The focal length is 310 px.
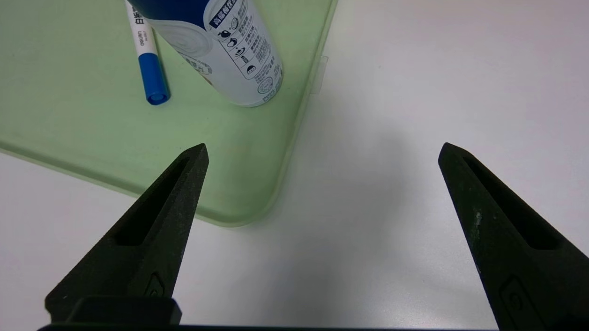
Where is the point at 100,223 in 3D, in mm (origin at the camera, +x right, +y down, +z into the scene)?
(-150, 45, 235)

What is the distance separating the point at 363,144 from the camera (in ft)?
0.680

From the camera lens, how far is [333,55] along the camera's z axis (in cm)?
22.5

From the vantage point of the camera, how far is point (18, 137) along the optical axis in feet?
0.870

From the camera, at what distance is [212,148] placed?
0.226m

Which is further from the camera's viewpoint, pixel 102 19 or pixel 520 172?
pixel 102 19

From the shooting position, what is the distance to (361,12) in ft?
0.746

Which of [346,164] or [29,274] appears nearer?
[346,164]

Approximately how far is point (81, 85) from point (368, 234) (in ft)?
0.879

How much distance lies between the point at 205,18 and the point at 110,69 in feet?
0.583

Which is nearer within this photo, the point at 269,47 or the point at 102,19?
the point at 269,47

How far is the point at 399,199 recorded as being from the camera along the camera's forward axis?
7.71 inches

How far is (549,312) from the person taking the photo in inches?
2.35

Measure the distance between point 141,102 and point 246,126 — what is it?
9.5 cm

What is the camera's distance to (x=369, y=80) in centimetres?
21.6

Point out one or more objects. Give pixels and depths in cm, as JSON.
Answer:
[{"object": "blue-capped drink bottle", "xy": [228, 47], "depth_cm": 15.3}, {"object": "blue cap", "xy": [149, 57], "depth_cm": 23.7}]

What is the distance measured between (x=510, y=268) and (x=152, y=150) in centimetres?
23.3

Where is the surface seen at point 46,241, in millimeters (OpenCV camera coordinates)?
(-198, 61, 241)
